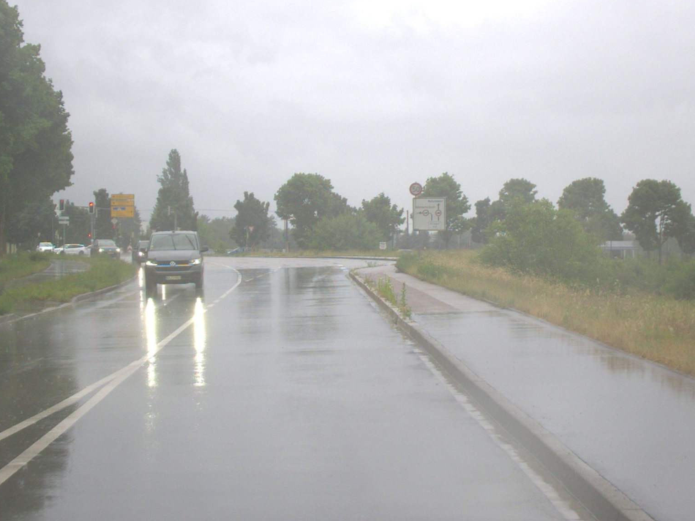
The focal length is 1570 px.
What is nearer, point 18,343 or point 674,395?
point 674,395

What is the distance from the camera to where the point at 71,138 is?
7149 centimetres

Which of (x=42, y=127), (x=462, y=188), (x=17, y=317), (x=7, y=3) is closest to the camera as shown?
(x=17, y=317)

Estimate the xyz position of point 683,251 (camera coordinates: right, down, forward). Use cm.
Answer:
(288, -8, 1350)

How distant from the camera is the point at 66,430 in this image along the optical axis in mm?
12434

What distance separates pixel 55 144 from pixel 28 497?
62768 mm

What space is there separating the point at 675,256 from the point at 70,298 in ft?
98.9

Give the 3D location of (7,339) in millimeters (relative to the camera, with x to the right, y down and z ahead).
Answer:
(-6890, 1583, 31613)

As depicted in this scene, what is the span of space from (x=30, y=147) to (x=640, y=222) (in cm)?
5072

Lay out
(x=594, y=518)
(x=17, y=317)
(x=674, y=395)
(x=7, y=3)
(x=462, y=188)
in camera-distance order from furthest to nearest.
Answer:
(x=462, y=188), (x=7, y=3), (x=17, y=317), (x=674, y=395), (x=594, y=518)

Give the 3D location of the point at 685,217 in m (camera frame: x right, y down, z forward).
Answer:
(2.88, -0.36, 13.41)

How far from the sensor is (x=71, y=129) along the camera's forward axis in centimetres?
7117

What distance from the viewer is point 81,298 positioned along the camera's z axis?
1631 inches

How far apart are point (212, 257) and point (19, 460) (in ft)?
135

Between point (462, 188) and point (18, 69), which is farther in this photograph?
point (462, 188)

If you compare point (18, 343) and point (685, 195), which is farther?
point (18, 343)

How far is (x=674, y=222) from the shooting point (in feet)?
44.0

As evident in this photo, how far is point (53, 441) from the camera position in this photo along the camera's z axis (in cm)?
1179

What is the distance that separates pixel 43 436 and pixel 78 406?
7.20 ft

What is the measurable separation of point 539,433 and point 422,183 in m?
60.0

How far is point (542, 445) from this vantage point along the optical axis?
11.0 m

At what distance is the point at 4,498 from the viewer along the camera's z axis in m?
9.10

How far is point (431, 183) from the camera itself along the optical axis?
7152cm
